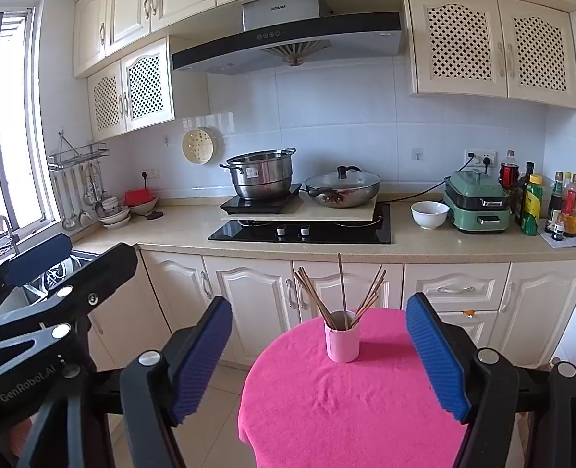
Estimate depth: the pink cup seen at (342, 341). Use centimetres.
63.7 centimetres
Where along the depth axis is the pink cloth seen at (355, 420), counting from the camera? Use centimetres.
50.2 centimetres
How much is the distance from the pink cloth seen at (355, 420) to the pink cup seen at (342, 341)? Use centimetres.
19.0 centimetres
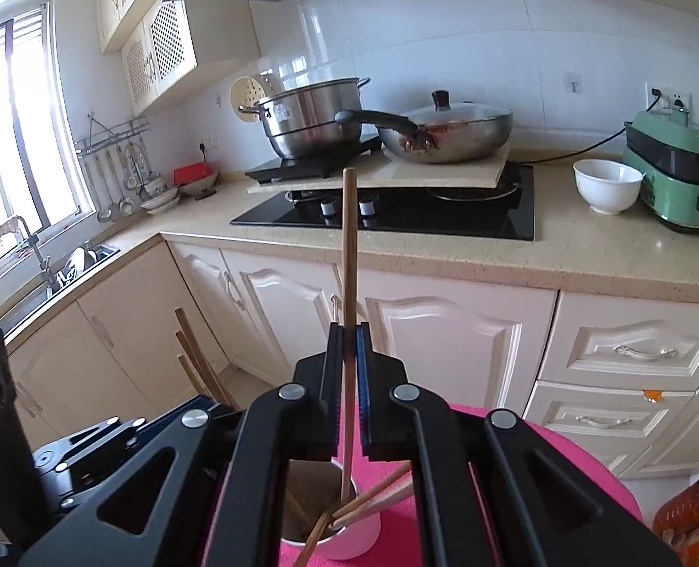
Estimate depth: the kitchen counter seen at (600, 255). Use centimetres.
35.6 centimetres
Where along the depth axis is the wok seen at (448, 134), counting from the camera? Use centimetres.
50.8 centimetres
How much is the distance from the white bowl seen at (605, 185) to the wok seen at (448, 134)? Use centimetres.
31.4 centimetres
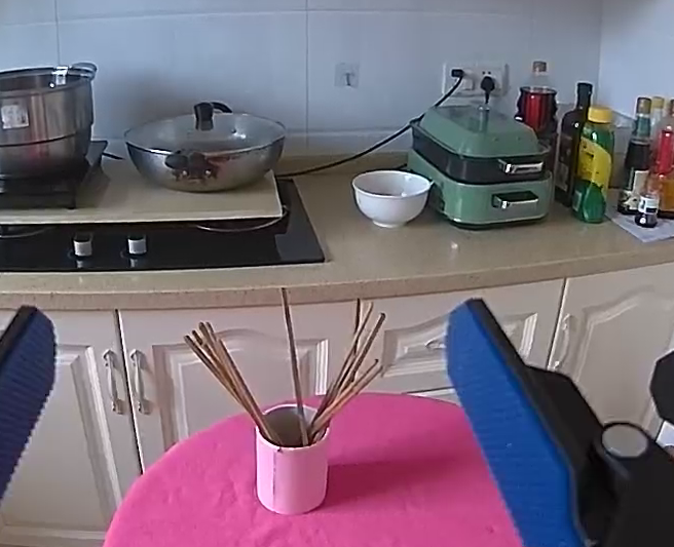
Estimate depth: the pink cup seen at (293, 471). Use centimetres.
67.6 centimetres
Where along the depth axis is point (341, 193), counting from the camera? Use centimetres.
144.0 centimetres
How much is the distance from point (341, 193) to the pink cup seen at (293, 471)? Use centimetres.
86.5 centimetres
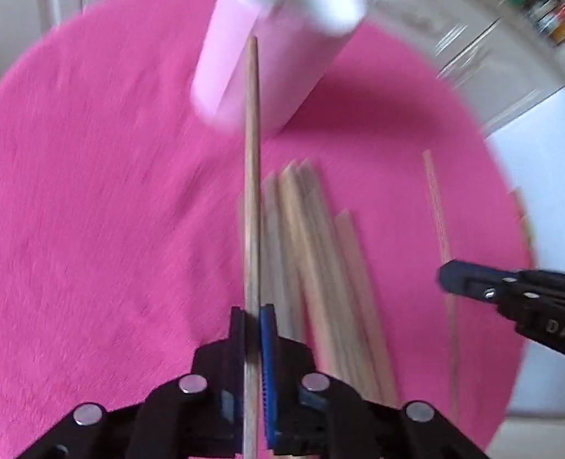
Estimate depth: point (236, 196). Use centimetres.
22.2 centimetres
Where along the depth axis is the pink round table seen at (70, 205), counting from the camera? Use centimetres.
17.7 centimetres
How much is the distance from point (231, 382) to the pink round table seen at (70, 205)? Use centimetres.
16.0 centimetres
